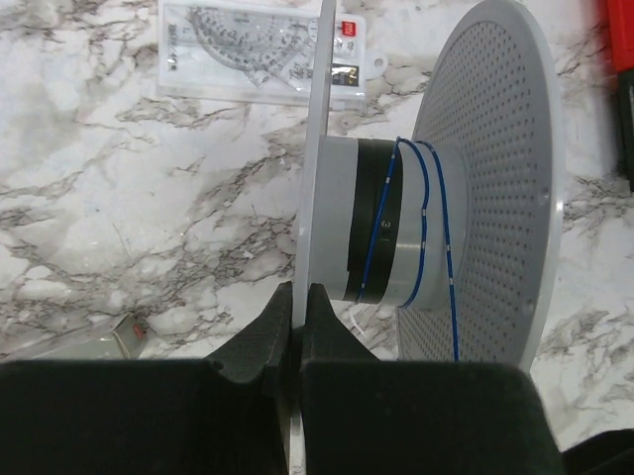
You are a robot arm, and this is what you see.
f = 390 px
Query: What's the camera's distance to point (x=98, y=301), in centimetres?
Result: The distance between the lens and point (x=98, y=301) is 32 centimetres.
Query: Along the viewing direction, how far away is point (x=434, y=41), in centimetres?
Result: Along the camera's viewing axis, point (x=434, y=41) is 36 centimetres out.
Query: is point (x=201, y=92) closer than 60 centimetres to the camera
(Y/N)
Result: Y
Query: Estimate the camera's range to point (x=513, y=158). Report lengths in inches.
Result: The distance from the camera to point (x=513, y=158) is 5 inches.
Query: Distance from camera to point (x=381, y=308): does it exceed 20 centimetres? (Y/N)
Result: Y
